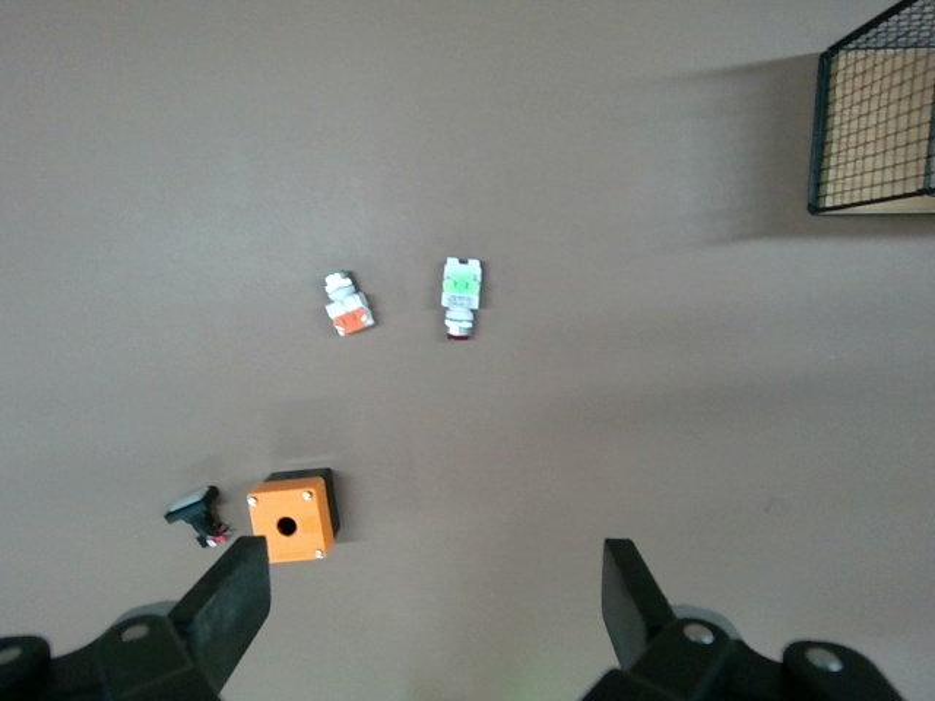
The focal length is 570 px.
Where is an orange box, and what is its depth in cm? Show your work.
Location: (294, 510)
Opposite edges: (288, 473), (298, 560)
Apparent size = sqrt((298 - 288)^2 + (560 - 473)^2) = 88 px
Real size ≈ 9.2 cm
Depth = focal length * real size / apparent size = 570 * 9.2 / 88 = 59.6 cm
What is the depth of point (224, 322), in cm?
61.0
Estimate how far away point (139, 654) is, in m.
0.098
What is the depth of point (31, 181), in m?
0.591
